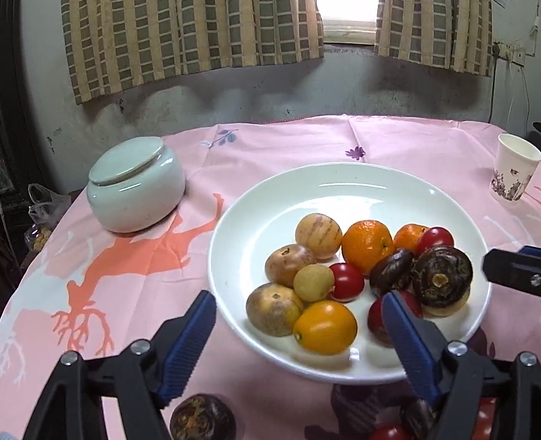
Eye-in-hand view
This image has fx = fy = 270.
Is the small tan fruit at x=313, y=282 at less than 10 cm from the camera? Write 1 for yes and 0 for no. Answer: 0
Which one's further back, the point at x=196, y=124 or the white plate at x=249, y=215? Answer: the point at x=196, y=124
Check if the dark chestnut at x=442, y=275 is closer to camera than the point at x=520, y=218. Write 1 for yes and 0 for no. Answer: 1
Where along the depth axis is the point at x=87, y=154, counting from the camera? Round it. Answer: approx. 0.97 m
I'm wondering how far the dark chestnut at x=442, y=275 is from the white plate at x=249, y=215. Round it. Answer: approx. 0.19 m
